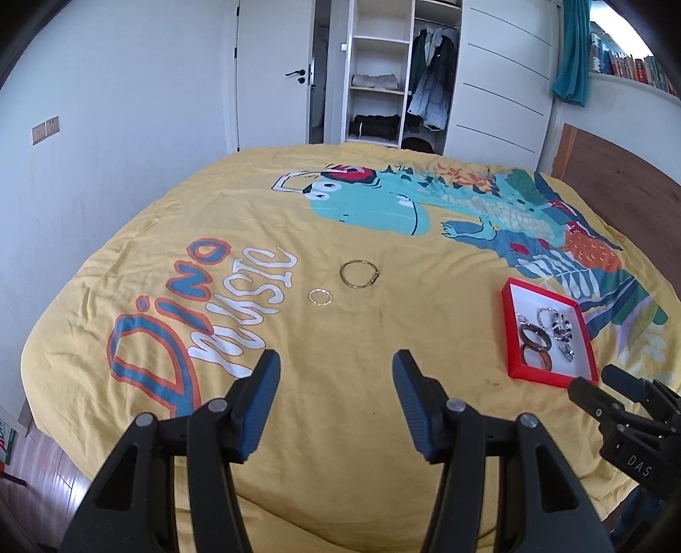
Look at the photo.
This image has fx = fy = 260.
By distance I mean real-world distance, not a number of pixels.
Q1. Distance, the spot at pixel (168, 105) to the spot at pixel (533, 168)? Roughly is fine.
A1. 256 centimeters.

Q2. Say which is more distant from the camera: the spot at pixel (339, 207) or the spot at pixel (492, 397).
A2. The spot at pixel (339, 207).

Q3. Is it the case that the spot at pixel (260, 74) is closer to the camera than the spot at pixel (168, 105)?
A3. No.

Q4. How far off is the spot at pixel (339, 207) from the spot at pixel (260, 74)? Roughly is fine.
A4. 179 centimeters.

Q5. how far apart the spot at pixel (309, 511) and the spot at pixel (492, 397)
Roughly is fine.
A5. 27 centimeters.

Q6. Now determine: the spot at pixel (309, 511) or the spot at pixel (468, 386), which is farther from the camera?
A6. The spot at pixel (468, 386).

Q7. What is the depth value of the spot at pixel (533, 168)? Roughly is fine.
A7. 131 centimeters.

